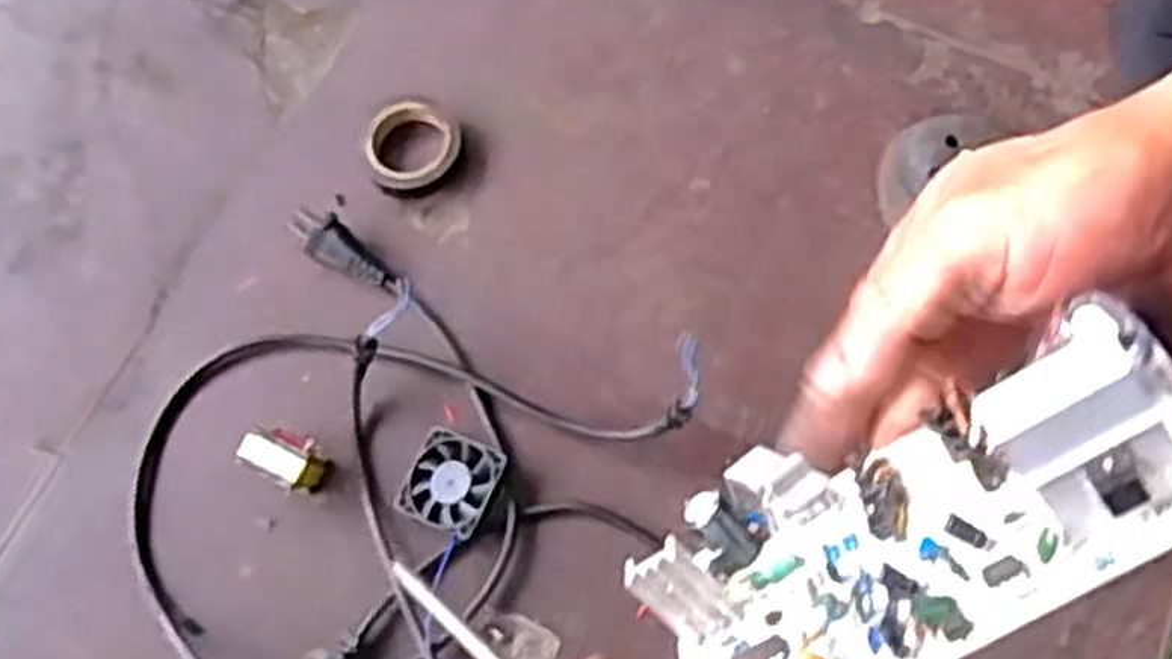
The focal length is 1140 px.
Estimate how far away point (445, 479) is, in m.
0.629
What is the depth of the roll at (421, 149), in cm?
70.5
